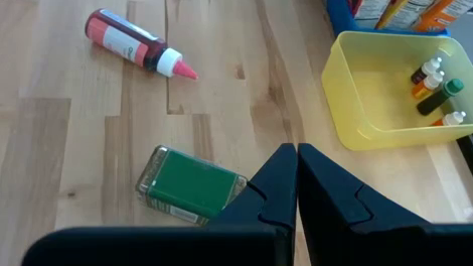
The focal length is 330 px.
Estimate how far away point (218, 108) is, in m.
0.352
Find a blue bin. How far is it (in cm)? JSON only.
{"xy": [337, 4], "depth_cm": 44.0}
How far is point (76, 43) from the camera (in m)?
0.342
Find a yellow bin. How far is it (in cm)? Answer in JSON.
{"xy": [375, 60], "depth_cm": 42.4}
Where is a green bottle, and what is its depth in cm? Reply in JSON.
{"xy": [451, 88], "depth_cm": 38.4}
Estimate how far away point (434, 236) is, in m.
0.035
